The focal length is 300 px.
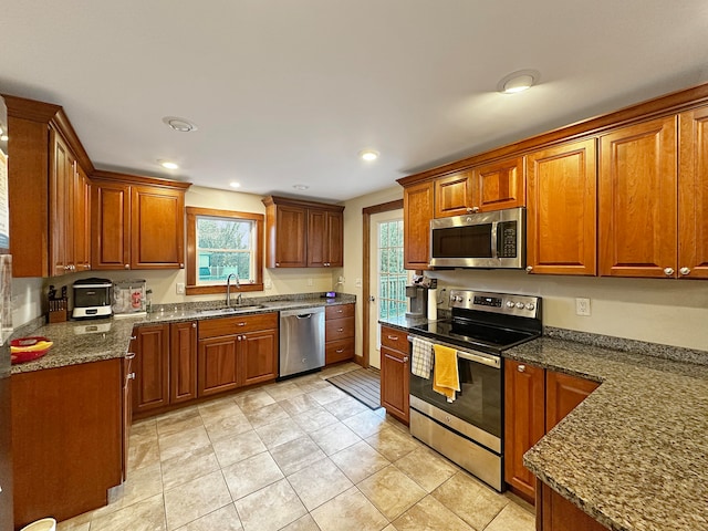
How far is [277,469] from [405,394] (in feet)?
3.78

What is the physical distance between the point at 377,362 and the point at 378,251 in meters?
1.50

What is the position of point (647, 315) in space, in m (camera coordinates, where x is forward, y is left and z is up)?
(1.85, -1.82, -0.31)

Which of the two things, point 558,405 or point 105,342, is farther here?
point 105,342

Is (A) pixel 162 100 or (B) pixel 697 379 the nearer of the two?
(B) pixel 697 379

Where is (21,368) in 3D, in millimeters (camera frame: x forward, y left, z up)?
(1564, 1740, -541)

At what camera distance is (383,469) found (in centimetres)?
214

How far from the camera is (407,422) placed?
262 cm

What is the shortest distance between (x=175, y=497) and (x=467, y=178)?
3047mm

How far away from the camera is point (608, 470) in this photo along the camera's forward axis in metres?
0.82

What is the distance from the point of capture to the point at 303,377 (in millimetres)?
3818

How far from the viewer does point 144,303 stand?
10.3ft

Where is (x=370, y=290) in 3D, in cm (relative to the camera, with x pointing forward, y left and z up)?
(415, -22, -35)

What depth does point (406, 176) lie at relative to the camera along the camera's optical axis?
3.09 meters

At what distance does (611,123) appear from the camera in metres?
1.72

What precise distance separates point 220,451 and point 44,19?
8.81ft

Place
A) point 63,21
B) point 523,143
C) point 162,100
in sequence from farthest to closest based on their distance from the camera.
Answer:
point 523,143 → point 162,100 → point 63,21

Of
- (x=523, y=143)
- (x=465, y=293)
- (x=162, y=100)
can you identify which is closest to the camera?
(x=162, y=100)

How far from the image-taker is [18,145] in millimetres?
1691

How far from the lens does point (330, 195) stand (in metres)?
4.14

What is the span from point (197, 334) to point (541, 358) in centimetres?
302

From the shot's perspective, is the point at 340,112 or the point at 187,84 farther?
the point at 340,112

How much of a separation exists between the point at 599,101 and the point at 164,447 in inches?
152
